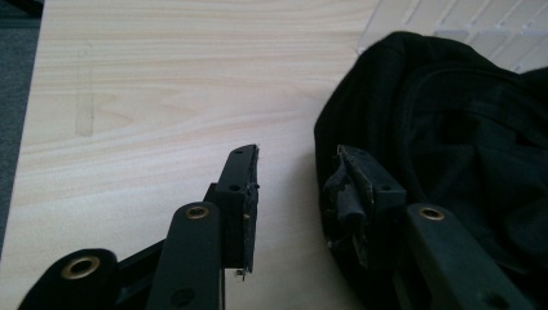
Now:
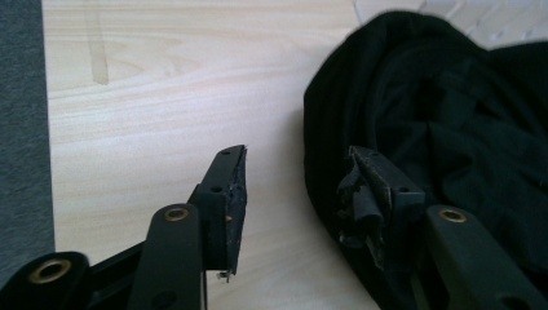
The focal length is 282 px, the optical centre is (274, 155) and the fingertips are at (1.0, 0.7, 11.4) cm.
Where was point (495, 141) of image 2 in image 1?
out of view
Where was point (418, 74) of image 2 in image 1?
[442, 104]
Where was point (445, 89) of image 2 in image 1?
[477, 120]
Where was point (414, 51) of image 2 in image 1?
[438, 74]
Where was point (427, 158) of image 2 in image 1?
[479, 193]
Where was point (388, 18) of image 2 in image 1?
[403, 36]
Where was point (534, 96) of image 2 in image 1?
out of view
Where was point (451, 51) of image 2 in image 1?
[478, 75]
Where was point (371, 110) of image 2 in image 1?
[400, 132]
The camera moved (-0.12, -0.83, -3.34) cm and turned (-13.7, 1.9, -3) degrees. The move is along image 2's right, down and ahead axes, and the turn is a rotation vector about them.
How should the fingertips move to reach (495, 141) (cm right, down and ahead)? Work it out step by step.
Same point in image 1: out of view, so can't triangulate
Depth by eye ~ 18.7 cm
Right of the camera ~ 14.9 cm
Down from the camera ~ -0.9 cm
From the fingertips = (right, down, depth) - fingertips = (14.9, -0.9, 18.7) - (1.0, 0.7, 11.4) = (13.9, -1.6, 7.3) cm
Is that point where the fingertips would close? no
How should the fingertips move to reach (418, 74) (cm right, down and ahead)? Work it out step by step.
Same point in image 1: (442, 104)
Lens distortion: small
Without the rotation = (442, 104) rotated by (13.7, -1.9, 3) degrees = (445, 41)
Disparity in y = 41 - 74 = -33 px
Pixels from centre = 41 - 155 = -114 px
Depth = (focal length * move down - pixels from centre * move ahead) / disparity = (282 * (-0.83) - (-114) * (-3.34)) / (-33) = (-234.06 - 380.76) / (-33) = -614.82 / (-33) = 18.6 cm
Right of the camera = (x - centre x) * depth / focal length = (418 - 274) * 18.6 / 282 = 9.5 cm
Down from the camera = (y - centre y) * depth / focal length = (74 - 155) * 18.6 / 282 = -5.3 cm
From the fingertips = (right, down, depth) - fingertips = (9.5, -5.3, 18.6) - (1.0, 0.7, 11.4) = (8.5, -6.0, 7.2) cm
Is that point where the fingertips would close? no
